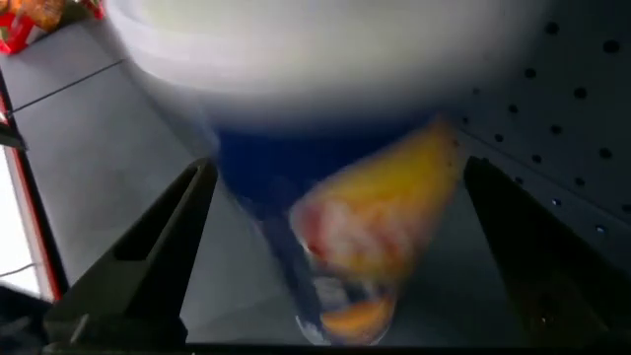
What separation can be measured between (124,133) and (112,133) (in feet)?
0.048

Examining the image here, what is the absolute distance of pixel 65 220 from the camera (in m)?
0.283

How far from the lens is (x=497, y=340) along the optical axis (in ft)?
0.616

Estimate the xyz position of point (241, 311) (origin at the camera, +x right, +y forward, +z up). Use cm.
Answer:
(-4.9, 21.8, -9.0)

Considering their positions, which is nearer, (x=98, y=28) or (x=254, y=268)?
(x=254, y=268)

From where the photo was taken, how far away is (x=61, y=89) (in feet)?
1.392

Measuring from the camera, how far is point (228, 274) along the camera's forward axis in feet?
0.772

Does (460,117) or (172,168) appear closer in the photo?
(460,117)

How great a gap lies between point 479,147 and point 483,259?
0.079 m

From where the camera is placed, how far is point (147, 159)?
0.321 m

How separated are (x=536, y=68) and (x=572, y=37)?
22 mm

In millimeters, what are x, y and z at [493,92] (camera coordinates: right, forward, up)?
(113, 202, 54)

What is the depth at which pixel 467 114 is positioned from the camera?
8.89 inches

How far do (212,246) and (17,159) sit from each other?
0.263m

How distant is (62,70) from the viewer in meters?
0.453

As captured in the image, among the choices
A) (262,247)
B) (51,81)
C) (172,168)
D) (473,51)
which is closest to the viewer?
(473,51)

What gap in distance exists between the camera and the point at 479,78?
204mm

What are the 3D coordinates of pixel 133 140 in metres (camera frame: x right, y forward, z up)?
(-0.191, 0.341, 0.039)

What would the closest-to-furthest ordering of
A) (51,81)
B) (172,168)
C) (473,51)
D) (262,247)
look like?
1. (473,51)
2. (262,247)
3. (172,168)
4. (51,81)

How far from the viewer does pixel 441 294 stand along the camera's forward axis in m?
0.207

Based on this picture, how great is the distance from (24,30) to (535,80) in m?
0.675

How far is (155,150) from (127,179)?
0.132 feet

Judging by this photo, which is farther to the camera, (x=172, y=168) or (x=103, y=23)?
(x=103, y=23)
